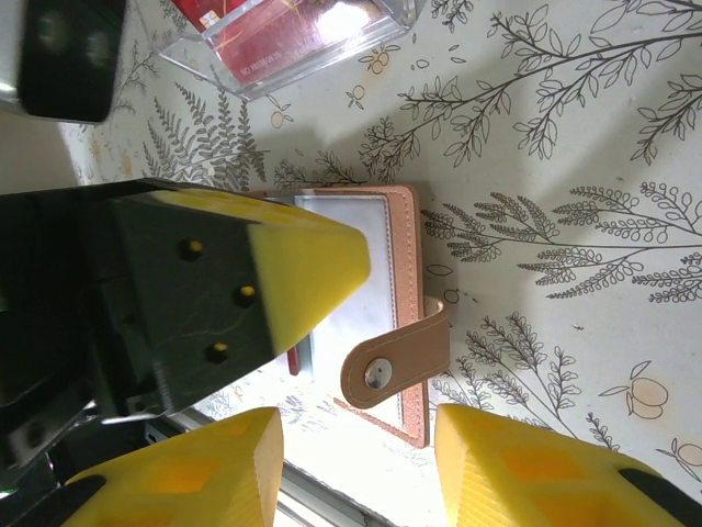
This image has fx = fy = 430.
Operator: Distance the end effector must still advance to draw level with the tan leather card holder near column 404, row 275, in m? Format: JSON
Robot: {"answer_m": 0.071}
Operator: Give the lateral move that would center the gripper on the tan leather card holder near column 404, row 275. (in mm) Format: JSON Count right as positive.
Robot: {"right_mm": 18}
